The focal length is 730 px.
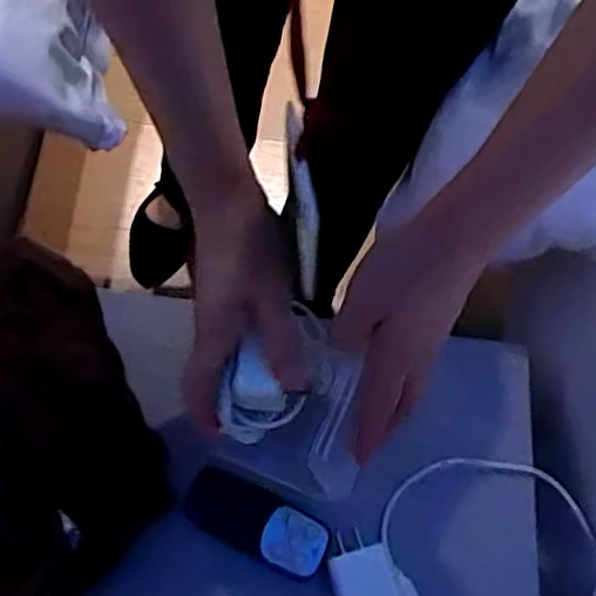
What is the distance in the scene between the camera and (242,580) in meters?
0.48

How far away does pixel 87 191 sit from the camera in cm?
114.4

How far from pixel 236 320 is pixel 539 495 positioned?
10.68 inches

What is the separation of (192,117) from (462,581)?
360 millimetres

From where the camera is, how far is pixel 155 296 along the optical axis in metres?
1.06

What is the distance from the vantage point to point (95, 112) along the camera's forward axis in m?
0.58

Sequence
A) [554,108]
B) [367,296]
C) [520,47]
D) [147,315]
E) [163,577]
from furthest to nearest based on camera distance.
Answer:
[147,315]
[520,47]
[163,577]
[367,296]
[554,108]

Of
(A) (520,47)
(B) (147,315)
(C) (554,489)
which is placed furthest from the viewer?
(B) (147,315)

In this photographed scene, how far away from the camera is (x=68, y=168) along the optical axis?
1.15 m

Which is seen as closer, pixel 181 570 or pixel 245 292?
pixel 245 292

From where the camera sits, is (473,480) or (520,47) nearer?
(473,480)

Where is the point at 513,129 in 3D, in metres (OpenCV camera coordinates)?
(0.108, -0.085, 0.376)

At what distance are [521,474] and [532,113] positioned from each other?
28.5 cm

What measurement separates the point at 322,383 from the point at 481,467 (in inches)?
7.13

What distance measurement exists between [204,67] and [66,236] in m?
0.80

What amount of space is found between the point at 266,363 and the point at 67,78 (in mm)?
314

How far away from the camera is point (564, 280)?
564 millimetres

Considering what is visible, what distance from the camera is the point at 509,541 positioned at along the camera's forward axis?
527 millimetres

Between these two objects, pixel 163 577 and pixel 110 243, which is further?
pixel 110 243

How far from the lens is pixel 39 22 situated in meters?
0.54

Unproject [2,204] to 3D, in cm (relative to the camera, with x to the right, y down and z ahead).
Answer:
(-44.3, -14.0, 107.2)

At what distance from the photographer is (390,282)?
39.7cm

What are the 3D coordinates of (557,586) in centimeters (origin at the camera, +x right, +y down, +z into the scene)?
(17.4, 19.4, 51.4)
